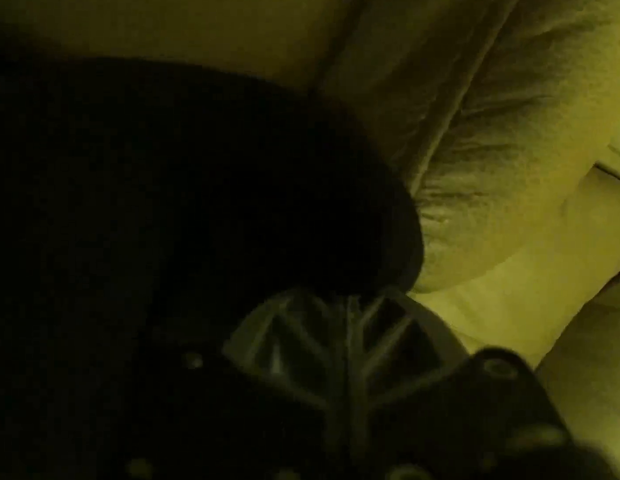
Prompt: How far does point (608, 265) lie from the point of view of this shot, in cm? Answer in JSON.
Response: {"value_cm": 49.8}

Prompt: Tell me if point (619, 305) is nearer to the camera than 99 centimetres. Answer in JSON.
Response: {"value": true}

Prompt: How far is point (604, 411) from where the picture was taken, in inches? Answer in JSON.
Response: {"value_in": 20.9}

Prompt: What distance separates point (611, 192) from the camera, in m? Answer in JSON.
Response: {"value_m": 0.487}

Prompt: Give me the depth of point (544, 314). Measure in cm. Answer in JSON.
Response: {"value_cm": 51.6}

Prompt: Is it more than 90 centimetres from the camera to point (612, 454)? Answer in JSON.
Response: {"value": false}

